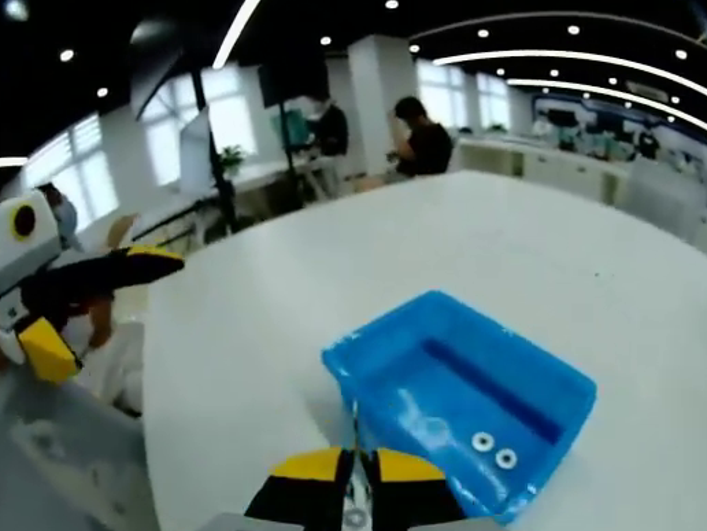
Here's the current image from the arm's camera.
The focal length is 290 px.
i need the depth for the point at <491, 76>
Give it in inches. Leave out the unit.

177.1

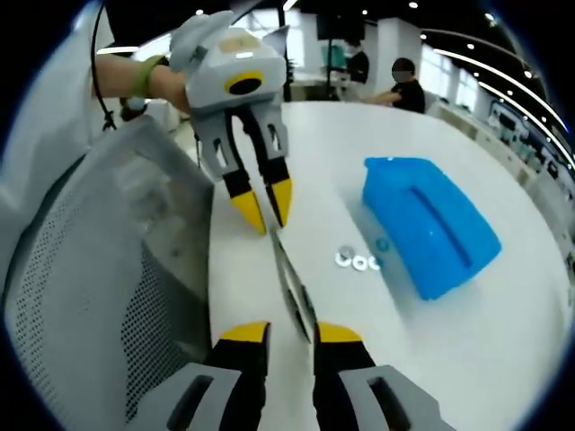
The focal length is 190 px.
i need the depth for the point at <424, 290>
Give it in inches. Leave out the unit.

5.4

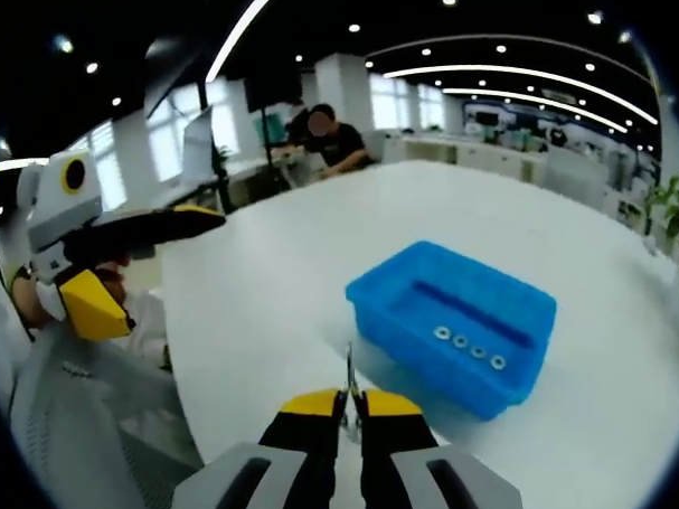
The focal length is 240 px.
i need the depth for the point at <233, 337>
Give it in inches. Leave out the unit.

9.4

